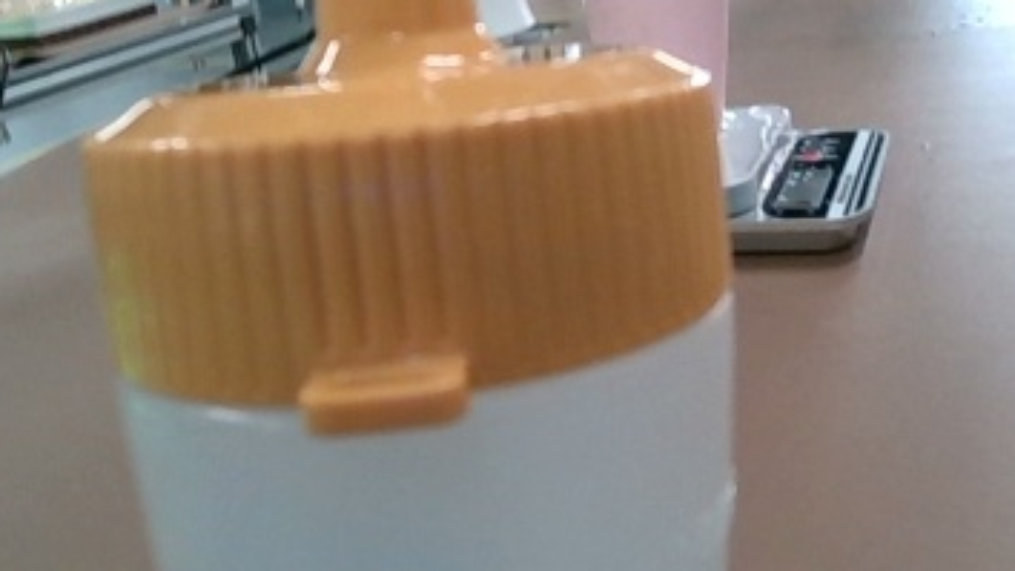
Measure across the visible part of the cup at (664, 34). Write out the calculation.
Real size ≈ 6.9 cm
Edge pixels: (590, 32), (728, 37)
Size in the image = √((728 - 590)² + (37 - 32)²) = 138 px
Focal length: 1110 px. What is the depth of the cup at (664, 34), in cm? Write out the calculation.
Depth = focal length × real size / size in the image = 1110 × 6.9 / 138 = 55.5 cm
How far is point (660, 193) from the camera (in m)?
0.084
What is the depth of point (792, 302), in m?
0.464
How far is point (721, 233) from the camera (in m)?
0.092
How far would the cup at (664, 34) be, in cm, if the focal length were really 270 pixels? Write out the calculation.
Depth = focal length × real size / size in the image = 270 × 6.9 / 138 = 13.5 cm
